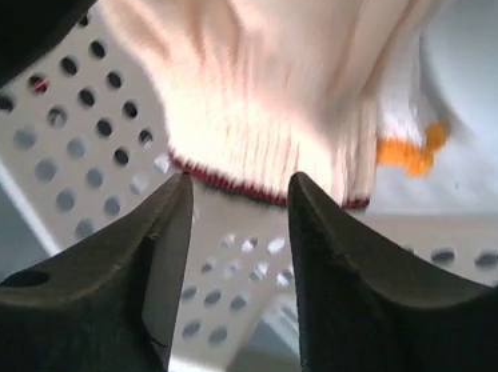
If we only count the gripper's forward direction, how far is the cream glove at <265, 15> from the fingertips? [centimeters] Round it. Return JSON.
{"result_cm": 4}
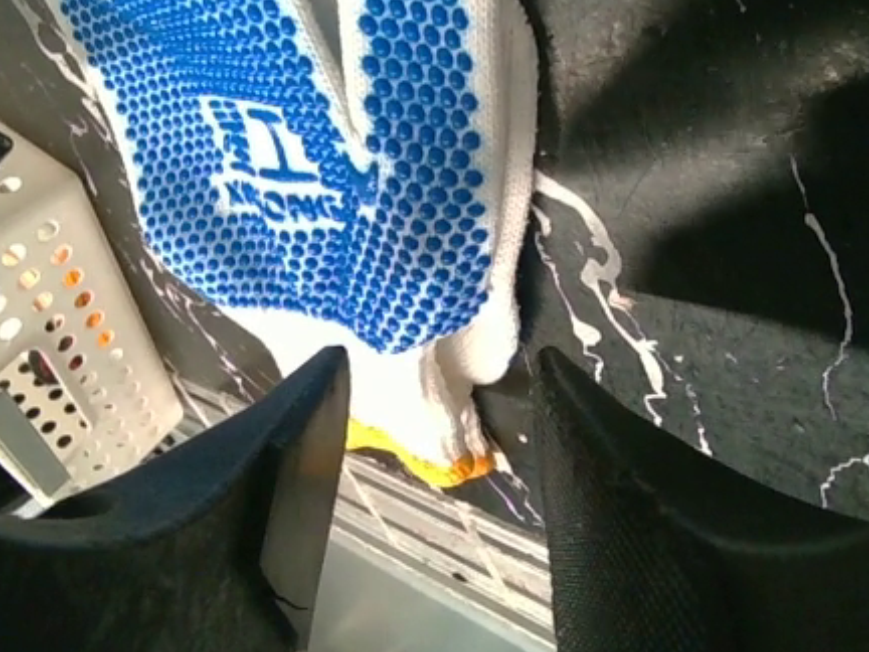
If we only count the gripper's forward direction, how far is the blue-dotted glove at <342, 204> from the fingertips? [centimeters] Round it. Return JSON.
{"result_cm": 4}
